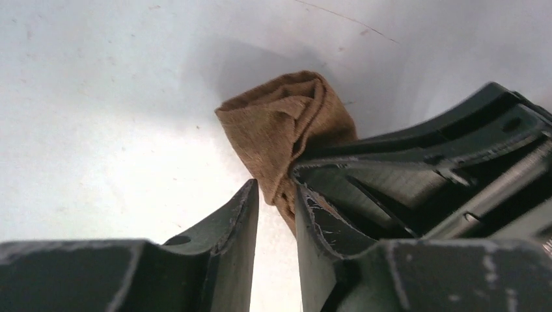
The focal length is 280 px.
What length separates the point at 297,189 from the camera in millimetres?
132

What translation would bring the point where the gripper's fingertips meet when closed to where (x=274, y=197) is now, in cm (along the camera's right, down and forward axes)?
(0.0, 0.8, 3.0)

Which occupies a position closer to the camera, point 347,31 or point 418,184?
point 418,184

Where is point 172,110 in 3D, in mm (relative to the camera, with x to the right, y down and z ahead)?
(-62, -27, 165)

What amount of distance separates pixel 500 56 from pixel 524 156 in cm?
16.8

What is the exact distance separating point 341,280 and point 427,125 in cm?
14.5

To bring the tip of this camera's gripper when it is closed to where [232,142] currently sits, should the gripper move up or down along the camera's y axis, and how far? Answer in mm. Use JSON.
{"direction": "up", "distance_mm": 26}

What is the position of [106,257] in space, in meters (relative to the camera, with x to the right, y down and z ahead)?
(-0.020, 0.012, 0.033)

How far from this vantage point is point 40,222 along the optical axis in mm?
163

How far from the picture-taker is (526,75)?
0.252 m

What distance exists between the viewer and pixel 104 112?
0.153 meters

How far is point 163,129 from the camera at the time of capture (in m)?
0.167

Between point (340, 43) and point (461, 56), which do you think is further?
point (461, 56)

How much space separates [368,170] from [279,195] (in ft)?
0.188

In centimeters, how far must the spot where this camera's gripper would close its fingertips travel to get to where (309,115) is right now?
4.7

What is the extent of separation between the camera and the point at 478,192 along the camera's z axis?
0.129 meters

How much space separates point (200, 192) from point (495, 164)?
0.542 ft

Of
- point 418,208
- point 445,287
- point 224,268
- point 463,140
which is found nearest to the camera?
point 445,287

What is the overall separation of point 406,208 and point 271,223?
0.333ft

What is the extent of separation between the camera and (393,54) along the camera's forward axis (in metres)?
0.199

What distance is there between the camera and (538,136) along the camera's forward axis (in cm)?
11.3

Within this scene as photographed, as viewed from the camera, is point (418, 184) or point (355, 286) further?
point (418, 184)

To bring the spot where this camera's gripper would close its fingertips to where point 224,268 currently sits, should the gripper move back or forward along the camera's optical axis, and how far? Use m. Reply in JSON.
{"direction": "back", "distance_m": 0.086}

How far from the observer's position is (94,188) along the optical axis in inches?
6.55

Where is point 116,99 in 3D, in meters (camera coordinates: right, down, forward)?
(-0.088, -0.032, 0.153)

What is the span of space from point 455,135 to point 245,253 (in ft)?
0.424

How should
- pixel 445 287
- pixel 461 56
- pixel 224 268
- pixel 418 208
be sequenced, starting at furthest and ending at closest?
pixel 461 56
pixel 418 208
pixel 224 268
pixel 445 287
